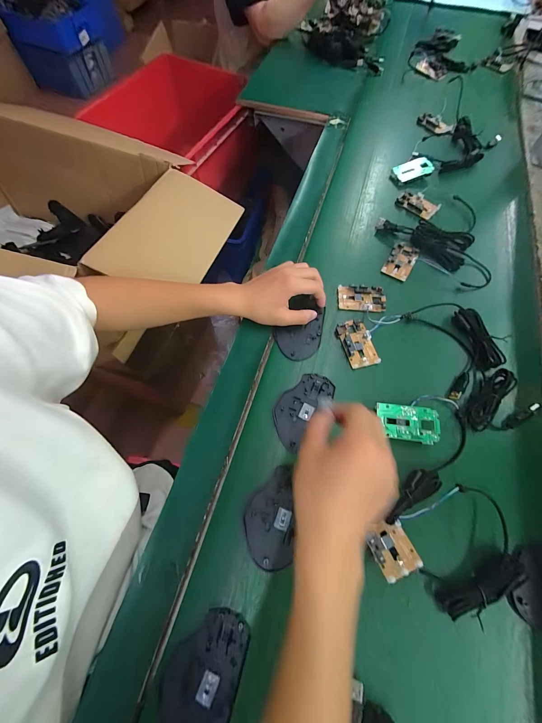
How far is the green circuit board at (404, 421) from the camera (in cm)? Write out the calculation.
Opposite edges: (377, 415), (440, 422)
Physical size ≈ 8.4 cm
Size in pixels = √((440 − 377)² + (422 − 415)²) = 63 px
Focal length ≈ 270 px
Distance = focal length × physical size / size in pixels = 270 × 8.4 / 63 = 36.0 cm
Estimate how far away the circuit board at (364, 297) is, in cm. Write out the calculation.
Opposite edges: (337, 298), (386, 299)
Physical size ≈ 8.1 cm
Size in pixels = √((386 − 337)² + (299 − 298)²) = 49 px
Distance = focal length × physical size / size in pixels = 270 × 8.1 / 49 = 44.6 cm
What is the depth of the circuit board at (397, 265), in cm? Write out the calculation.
Opposite edges: (410, 246), (391, 278)
Physical size ≈ 6.6 cm
Size in pixels = √((410 − 391)² + (278 − 246)²) = 37 px
Distance = focal length × physical size / size in pixels = 270 × 6.6 / 37 = 48.2 cm
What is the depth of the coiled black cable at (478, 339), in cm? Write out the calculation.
Opposite edges: (457, 309), (494, 368)
Physical size ≈ 10.8 cm
Size in pixels = √((494 − 457)² + (368 − 309)²) = 70 px
Distance = focal length × physical size / size in pixels = 270 × 10.8 / 70 = 41.7 cm
